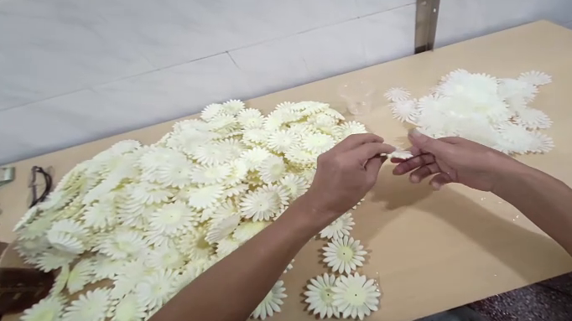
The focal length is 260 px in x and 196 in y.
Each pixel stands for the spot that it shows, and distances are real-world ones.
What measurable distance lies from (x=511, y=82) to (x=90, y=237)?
2.694 ft

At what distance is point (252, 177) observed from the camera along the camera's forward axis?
434 mm

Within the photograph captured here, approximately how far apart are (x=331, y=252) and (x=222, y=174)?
0.215 m

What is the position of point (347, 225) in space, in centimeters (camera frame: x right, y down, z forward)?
(9.2, 12.6, 38.7)

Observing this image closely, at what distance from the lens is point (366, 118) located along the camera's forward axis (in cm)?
50.6

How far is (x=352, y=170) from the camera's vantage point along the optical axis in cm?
28.6

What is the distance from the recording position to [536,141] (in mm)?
356

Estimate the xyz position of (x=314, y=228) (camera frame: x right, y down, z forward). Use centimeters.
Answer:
(3.4, 9.9, 30.3)

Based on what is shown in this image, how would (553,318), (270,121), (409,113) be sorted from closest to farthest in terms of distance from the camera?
1. (409,113)
2. (270,121)
3. (553,318)

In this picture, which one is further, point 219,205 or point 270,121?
point 270,121

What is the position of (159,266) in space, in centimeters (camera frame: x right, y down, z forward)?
(-17.3, 19.7, 43.4)

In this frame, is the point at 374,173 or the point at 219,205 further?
the point at 219,205

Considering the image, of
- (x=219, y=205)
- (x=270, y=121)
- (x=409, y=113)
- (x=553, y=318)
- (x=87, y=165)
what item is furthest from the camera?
(x=553, y=318)

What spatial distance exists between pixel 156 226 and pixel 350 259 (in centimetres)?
27.4

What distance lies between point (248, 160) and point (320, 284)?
0.253 m

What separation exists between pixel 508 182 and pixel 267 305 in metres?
0.352

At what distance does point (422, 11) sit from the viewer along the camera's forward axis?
0.503 metres

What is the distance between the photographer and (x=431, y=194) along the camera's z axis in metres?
0.367

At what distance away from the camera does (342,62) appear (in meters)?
0.621

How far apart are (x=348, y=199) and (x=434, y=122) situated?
0.266 meters

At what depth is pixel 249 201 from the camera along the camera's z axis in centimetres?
40.9

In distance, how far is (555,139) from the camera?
0.350 m

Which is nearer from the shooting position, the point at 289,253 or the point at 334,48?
the point at 289,253
